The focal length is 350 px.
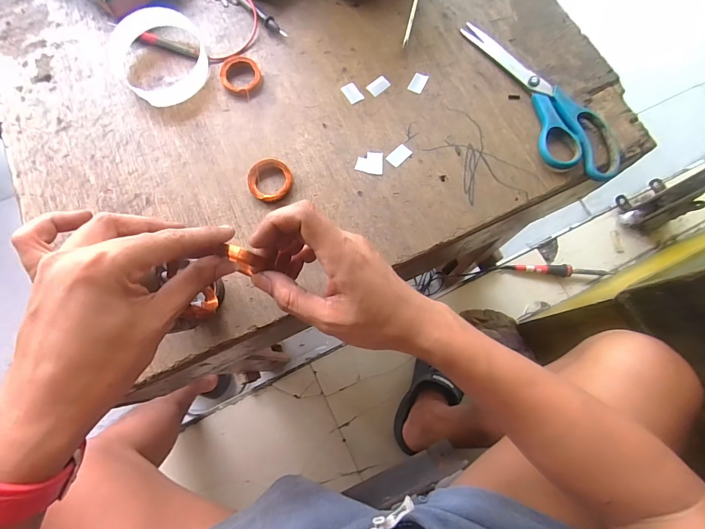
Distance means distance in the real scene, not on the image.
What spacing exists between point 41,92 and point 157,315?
36.7 centimetres

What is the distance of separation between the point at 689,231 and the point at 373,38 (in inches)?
39.05

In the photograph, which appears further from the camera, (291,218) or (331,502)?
(331,502)

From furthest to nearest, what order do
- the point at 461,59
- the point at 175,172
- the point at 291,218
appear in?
the point at 461,59 → the point at 175,172 → the point at 291,218

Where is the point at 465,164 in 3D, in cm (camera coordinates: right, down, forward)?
(11.8, -10.5, 37.0)

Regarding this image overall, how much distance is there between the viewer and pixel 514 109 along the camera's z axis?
38.8 cm

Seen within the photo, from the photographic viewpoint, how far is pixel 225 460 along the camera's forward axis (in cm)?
74.1

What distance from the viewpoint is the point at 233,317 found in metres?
0.33

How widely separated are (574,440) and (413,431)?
0.45m

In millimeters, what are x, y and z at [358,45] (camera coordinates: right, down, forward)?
(7, -257, 415)

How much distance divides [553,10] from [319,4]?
28.3cm

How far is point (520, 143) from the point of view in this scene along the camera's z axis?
377 millimetres

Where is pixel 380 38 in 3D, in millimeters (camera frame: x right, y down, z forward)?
(32, -267, 417)

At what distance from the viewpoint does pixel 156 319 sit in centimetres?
21.6

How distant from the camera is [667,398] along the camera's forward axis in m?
0.32

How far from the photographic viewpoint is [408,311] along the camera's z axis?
25.6 cm

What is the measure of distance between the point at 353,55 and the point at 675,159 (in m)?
1.45

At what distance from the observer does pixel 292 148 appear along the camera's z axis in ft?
1.24

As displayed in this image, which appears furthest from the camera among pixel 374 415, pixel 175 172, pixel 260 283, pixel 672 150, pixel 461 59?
pixel 672 150

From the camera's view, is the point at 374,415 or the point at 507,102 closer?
the point at 507,102

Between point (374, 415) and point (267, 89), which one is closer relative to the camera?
point (267, 89)

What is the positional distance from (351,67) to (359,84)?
25mm

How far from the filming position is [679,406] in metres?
0.32
